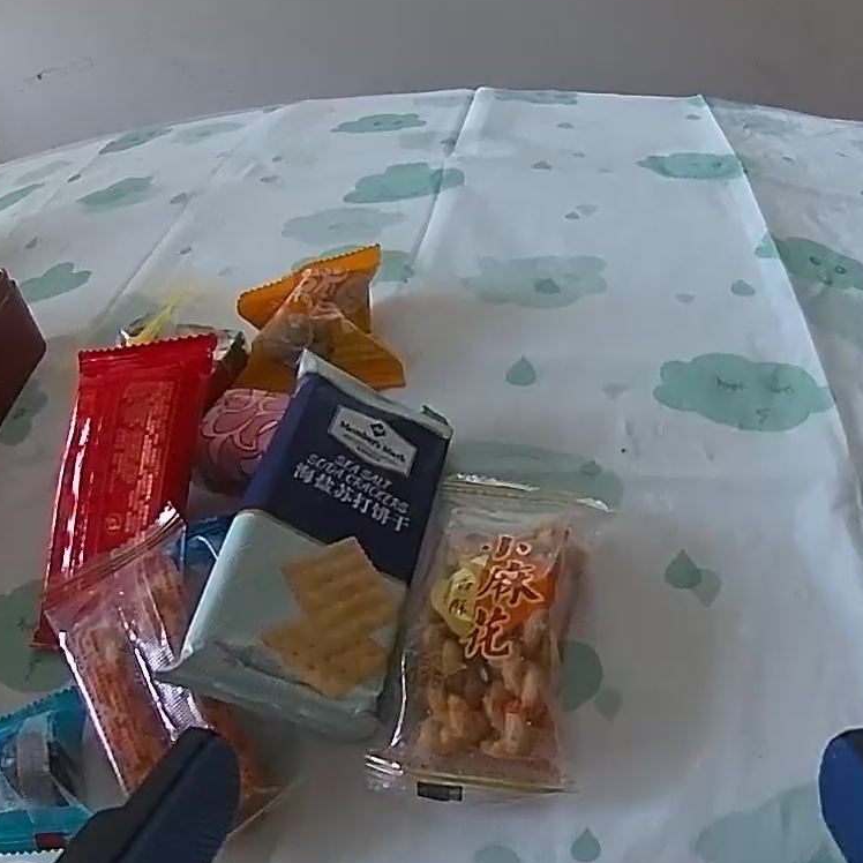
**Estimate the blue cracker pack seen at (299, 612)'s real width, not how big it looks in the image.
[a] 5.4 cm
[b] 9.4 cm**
[a] 5.4 cm

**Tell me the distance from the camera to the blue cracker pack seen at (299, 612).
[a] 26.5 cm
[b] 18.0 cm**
[b] 18.0 cm

